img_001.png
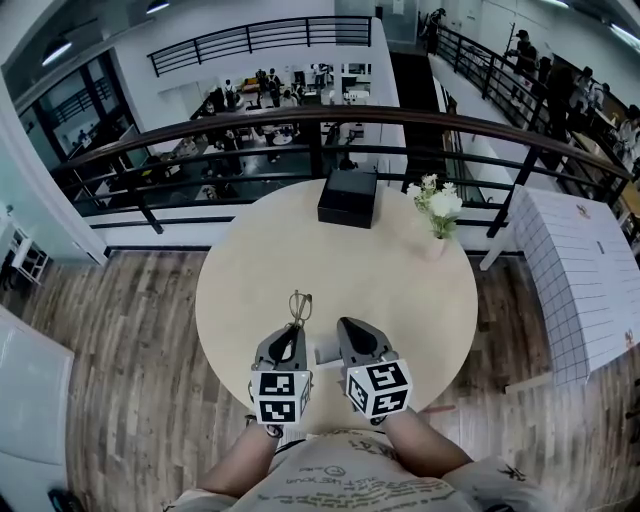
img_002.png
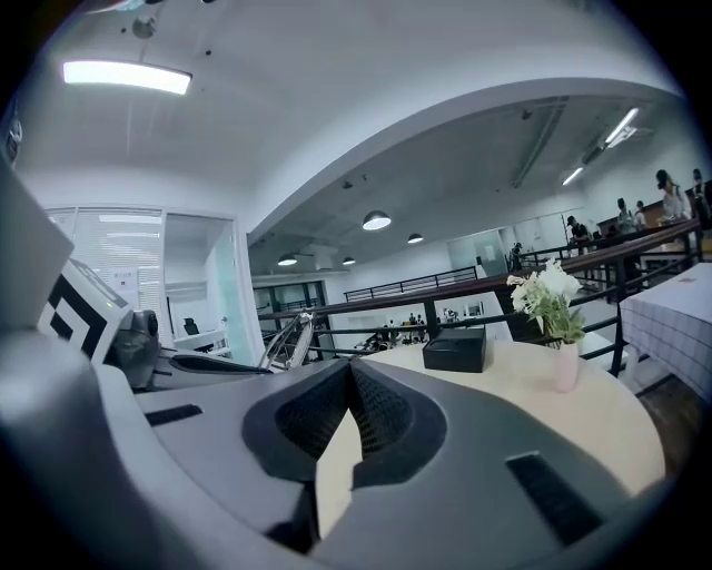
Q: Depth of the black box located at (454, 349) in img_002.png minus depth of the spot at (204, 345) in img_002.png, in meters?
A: -1.88 metres.
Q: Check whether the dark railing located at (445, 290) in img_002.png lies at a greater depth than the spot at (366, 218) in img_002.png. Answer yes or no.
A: No.
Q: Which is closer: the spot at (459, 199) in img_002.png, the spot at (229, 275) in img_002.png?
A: The spot at (229, 275) in img_002.png.
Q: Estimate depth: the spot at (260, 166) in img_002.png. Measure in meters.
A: 1.93 metres.
